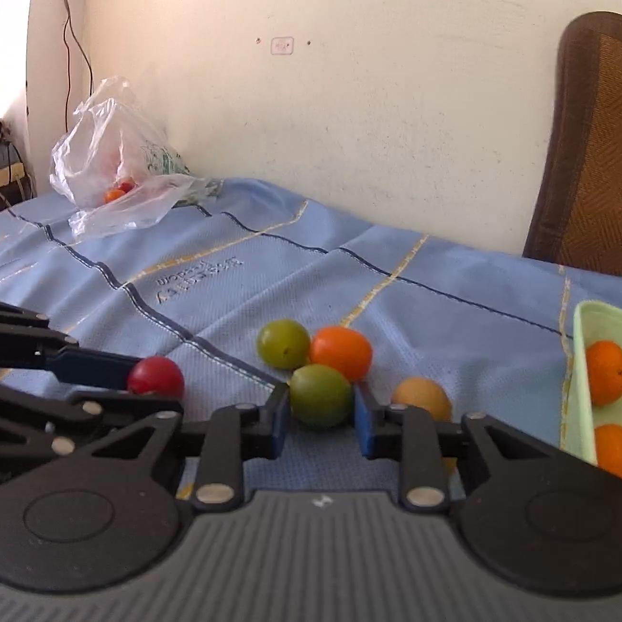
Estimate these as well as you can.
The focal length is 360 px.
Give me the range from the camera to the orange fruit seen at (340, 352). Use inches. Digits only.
6.9
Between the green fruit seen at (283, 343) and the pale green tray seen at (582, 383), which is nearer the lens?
pale green tray
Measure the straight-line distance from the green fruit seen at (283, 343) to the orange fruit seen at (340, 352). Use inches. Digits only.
1.1
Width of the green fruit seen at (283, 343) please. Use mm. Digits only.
29
